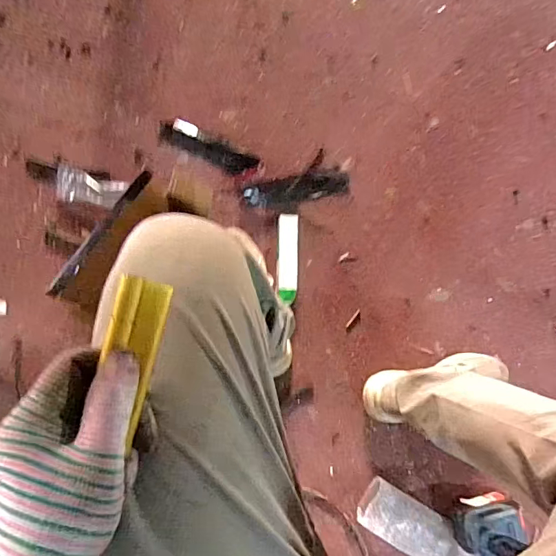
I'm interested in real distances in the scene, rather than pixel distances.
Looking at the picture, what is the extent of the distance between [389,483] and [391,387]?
19.2cm

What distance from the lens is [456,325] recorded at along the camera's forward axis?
0.933 metres

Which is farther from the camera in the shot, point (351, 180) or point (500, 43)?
point (500, 43)

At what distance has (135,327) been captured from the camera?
0.886 ft

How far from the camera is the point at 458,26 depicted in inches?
41.57

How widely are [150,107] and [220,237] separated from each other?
0.709 meters

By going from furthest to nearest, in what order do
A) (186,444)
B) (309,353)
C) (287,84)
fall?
1. (287,84)
2. (309,353)
3. (186,444)

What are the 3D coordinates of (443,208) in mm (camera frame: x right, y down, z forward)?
(351, -147, 965)

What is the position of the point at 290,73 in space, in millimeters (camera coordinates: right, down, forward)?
(27, -440, 981)

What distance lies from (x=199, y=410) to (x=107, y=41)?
3.094 feet

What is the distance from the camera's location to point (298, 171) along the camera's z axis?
37.10 inches

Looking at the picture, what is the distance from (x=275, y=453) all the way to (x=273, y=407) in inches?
1.32

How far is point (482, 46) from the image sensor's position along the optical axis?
1062 mm

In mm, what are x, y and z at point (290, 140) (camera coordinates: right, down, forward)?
(25, -288, 955)

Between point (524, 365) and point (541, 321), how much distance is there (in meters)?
0.104

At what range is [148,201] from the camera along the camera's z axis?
829 millimetres

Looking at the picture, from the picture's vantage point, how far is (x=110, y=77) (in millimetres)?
955

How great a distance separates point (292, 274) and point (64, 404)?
2.157 ft

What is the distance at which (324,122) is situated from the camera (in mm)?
977

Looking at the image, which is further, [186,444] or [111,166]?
[111,166]

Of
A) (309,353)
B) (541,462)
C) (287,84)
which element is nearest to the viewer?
(541,462)

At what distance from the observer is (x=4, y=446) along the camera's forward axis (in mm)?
239

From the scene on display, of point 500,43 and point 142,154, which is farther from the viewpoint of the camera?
point 500,43
